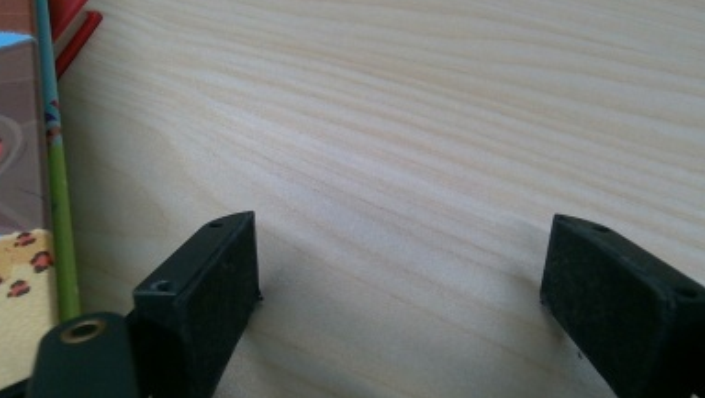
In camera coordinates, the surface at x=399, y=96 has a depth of 13.8 cm.
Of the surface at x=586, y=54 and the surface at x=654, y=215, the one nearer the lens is the surface at x=654, y=215.
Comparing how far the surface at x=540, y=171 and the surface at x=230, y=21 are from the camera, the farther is the surface at x=230, y=21.
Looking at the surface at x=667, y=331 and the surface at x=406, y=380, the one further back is the surface at x=406, y=380.
